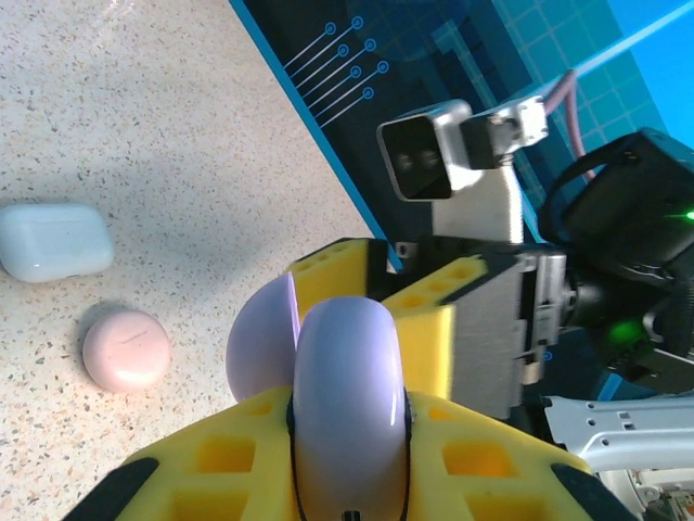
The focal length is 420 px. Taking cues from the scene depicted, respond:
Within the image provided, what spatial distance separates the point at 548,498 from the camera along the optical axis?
2.16 inches

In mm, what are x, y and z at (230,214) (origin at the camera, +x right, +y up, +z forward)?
(-110, 43, 398)

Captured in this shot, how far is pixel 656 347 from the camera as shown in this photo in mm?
231

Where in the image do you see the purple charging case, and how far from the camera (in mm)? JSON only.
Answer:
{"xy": [347, 407], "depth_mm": 68}

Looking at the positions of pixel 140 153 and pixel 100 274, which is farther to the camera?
pixel 140 153

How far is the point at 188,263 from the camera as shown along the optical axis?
12.98 inches

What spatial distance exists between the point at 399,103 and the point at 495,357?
0.564 metres

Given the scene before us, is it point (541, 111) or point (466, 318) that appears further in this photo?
point (541, 111)

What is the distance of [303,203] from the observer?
52.1cm

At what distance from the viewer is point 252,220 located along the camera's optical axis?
422mm

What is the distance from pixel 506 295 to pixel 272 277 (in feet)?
0.953

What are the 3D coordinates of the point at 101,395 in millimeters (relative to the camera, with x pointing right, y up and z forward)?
(-138, -76, 236)

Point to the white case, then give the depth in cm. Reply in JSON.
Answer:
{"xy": [54, 241], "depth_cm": 23.1}

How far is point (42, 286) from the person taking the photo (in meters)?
0.236

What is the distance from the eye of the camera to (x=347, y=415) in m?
0.067

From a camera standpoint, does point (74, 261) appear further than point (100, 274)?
No

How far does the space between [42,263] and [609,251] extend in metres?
0.296

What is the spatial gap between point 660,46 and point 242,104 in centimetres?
52.1

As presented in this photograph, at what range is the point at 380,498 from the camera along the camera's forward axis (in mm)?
68
